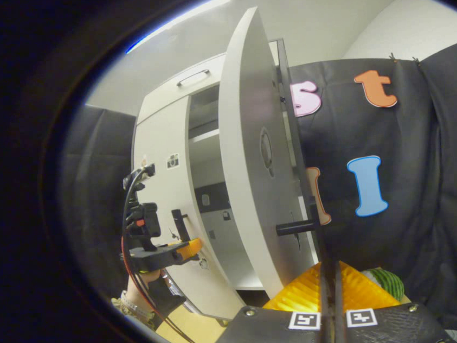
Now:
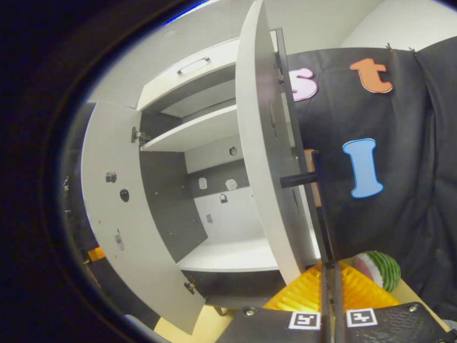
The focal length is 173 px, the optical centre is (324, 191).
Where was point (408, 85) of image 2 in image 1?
[413, 98]
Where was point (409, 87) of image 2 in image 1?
[413, 99]
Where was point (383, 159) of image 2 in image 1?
[388, 176]
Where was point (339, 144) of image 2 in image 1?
[343, 162]
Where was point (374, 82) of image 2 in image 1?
[378, 96]
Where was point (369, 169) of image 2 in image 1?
[374, 186]
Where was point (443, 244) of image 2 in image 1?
[447, 258]
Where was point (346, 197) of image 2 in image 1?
[350, 216]
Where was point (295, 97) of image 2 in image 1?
[298, 112]
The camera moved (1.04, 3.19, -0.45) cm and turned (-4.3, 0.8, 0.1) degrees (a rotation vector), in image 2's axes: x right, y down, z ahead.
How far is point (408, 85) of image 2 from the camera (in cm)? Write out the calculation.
Match in image 1: (413, 98)
Lens distortion: too large to triangulate
Depth by eye ≈ 63.7 cm
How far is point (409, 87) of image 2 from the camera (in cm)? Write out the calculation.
Match in image 1: (413, 99)
Lens distortion: too large to triangulate
Depth by eye ≈ 63.8 cm
